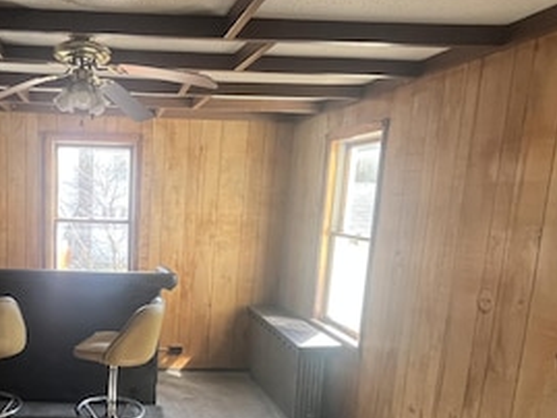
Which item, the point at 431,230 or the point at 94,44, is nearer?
the point at 94,44

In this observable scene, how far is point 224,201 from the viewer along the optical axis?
5.10 metres

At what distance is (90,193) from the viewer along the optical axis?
484 cm

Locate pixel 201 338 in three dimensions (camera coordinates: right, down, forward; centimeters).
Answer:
(-72, 122, 506)

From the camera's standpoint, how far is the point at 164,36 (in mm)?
2396

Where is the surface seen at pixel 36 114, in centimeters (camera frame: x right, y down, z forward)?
(-211, -84, 463)

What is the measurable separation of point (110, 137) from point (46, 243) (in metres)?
1.11

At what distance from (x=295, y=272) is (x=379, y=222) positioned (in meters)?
1.51

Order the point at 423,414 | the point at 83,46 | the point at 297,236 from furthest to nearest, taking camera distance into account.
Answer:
the point at 297,236, the point at 423,414, the point at 83,46

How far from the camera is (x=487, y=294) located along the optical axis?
8.74 ft

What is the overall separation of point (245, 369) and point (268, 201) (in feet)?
5.20

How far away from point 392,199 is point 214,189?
6.50 ft

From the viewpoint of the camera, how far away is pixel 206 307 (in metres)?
5.06

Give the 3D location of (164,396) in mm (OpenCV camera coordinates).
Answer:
(-911, 1519, 4236)

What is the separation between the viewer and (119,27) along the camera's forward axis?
91.5 inches

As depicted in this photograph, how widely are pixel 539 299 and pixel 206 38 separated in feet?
5.43

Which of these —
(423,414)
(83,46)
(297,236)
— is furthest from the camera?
(297,236)

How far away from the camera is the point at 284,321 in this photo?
15.2 ft

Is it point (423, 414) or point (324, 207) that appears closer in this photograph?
point (423, 414)

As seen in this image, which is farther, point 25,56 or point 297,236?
point 297,236

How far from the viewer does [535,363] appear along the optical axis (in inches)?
93.5

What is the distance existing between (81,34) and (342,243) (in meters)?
2.60

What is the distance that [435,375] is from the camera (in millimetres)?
2934
